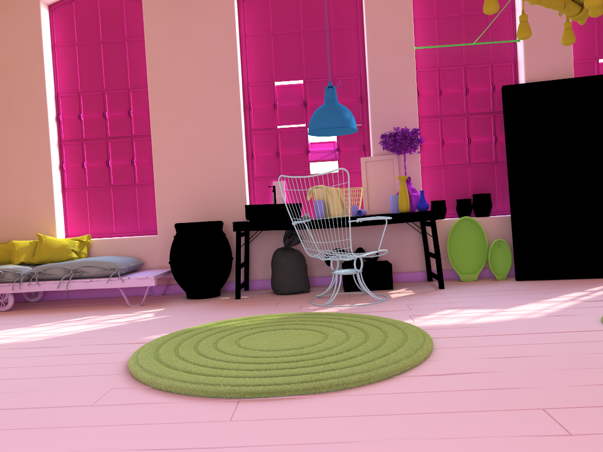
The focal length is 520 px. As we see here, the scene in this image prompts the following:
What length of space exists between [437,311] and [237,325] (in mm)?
1634

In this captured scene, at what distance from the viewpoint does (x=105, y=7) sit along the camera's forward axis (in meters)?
6.38

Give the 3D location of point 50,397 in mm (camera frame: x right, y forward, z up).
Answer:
(-1266, 2640, -837)

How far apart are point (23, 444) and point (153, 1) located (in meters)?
5.42

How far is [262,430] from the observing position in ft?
6.83

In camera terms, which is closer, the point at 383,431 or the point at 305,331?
the point at 383,431

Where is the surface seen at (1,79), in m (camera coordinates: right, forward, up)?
(-3.59, 6.25, 1.82)

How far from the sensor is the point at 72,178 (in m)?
6.47

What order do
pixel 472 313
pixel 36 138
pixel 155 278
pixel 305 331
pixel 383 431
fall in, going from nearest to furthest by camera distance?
pixel 383 431 < pixel 305 331 < pixel 472 313 < pixel 155 278 < pixel 36 138

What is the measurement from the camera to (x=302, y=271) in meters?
5.65

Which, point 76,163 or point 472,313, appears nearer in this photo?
point 472,313

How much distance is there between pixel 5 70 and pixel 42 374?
15.3ft

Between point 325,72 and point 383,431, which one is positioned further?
point 325,72

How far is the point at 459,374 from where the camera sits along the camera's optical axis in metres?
2.65

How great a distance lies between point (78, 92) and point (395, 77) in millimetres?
3855

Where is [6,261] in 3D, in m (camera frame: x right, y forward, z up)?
(-3.35, 5.92, -0.33)

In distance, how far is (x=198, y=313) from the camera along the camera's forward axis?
479 cm

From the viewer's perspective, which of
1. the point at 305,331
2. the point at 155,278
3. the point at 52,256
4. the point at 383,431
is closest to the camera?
the point at 383,431

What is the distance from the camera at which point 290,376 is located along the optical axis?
102 inches

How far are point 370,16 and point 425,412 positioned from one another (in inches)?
198

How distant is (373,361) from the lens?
280 cm

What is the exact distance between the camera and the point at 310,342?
3269 mm

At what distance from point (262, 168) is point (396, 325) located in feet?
10.8
